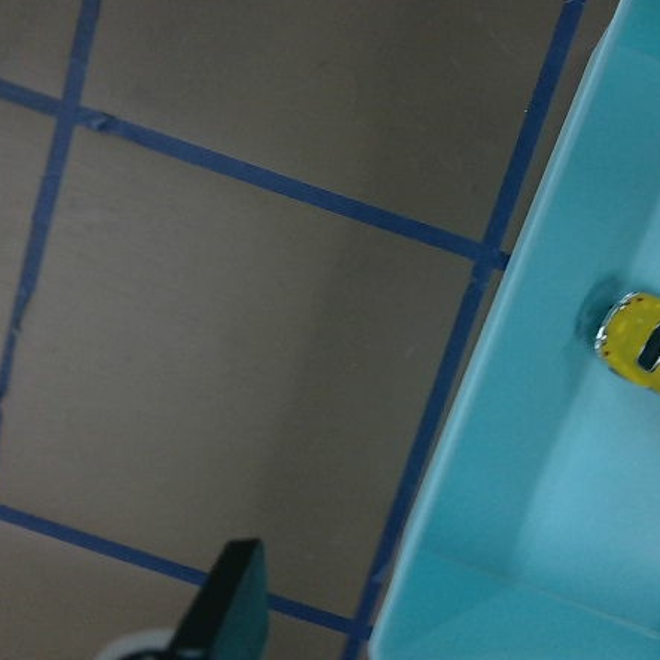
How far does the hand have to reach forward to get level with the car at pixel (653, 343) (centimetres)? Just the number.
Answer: 19.0
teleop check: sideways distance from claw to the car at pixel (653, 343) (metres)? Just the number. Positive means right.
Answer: 0.104
